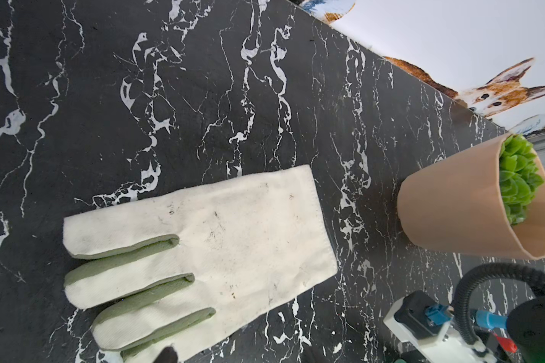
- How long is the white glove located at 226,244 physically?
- I make the white glove located at 226,244 about 25.6 centimeters.
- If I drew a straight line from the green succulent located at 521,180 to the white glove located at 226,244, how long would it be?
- approx 32.5 centimeters
